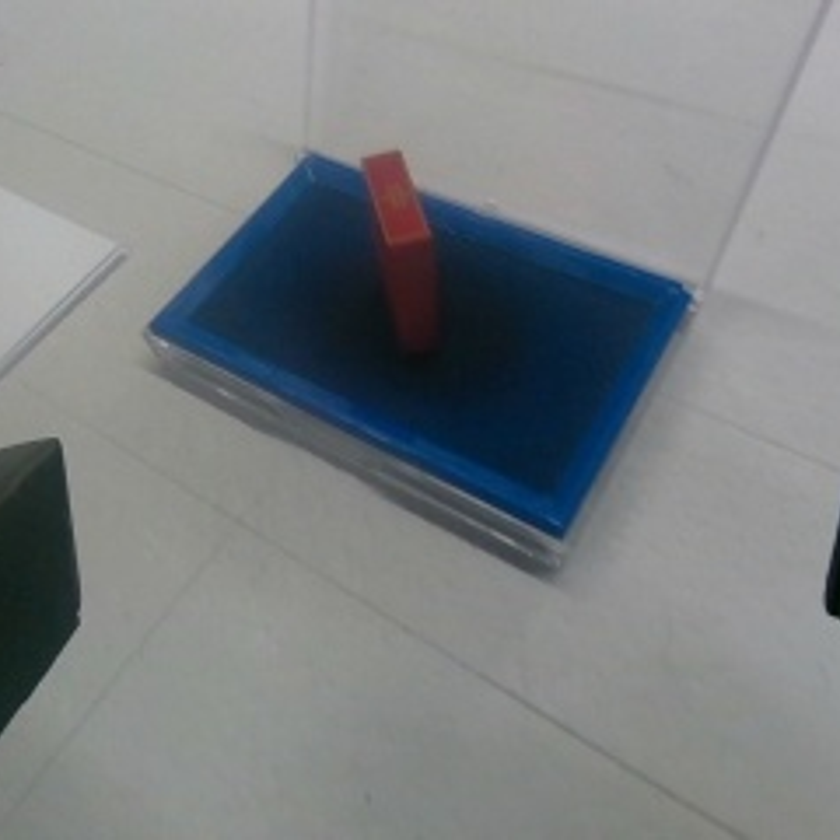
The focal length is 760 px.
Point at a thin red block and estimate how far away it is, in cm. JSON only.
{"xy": [404, 236], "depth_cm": 17.2}
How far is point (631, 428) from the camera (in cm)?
19.5
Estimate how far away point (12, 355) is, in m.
0.24
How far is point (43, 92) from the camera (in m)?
0.32
